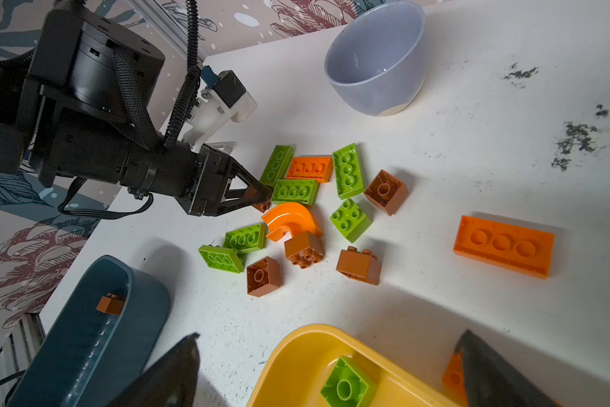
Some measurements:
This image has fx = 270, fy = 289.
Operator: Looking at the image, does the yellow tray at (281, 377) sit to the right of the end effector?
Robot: no
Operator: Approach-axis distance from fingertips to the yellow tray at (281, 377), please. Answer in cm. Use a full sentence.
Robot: In the pointing direction, the distance still to close between the jaws and the yellow tray at (281, 377) is 6.6 cm.
